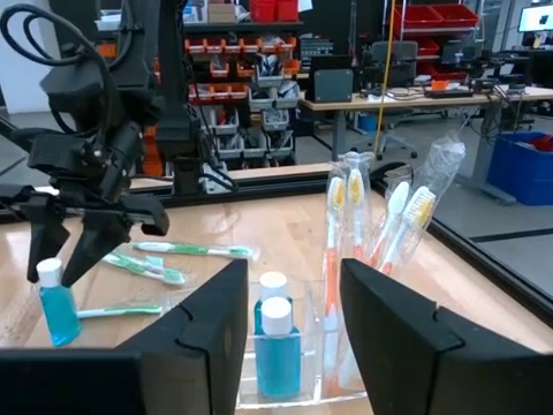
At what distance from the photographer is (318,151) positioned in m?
3.507

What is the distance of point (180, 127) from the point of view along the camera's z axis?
0.619 metres

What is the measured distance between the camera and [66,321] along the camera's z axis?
0.364 m

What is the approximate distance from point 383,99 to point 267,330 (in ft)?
7.594

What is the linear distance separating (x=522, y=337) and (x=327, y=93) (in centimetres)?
211.2

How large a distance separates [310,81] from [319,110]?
0.207m

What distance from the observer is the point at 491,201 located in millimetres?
2860

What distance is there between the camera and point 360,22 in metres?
3.921

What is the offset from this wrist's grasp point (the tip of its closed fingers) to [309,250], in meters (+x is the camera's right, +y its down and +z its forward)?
(0.041, 0.043, 0.430)

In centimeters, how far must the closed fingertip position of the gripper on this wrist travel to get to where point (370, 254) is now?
22.9

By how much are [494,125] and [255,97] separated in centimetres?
183.8

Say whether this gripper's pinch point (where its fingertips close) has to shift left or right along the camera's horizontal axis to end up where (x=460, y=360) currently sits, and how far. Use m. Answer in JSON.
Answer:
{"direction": "right", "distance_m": 0.022}

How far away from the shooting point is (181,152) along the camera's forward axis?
26.11 inches

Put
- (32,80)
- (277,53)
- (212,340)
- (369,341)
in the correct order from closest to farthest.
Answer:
(212,340)
(369,341)
(277,53)
(32,80)

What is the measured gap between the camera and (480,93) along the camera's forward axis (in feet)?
8.493

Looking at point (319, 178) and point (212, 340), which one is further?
point (319, 178)

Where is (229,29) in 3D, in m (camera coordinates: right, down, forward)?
(-0.270, -1.026, 2.135)

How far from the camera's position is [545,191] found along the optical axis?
273.6 centimetres

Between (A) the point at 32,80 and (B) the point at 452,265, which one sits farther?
(A) the point at 32,80

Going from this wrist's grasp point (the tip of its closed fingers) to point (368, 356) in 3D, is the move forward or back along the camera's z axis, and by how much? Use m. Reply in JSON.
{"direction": "back", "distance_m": 0.023}

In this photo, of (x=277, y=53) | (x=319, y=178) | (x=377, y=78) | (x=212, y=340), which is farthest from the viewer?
(x=377, y=78)

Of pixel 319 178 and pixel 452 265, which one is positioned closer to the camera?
pixel 452 265

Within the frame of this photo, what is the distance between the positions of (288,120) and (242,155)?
37.2 centimetres

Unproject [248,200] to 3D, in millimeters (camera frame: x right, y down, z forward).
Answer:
(-54, -14, 710)

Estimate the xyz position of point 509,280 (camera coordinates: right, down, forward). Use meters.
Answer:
(0.275, 0.086, 0.450)

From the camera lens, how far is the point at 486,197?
2.907 metres

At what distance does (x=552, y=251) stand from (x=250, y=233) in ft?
7.447
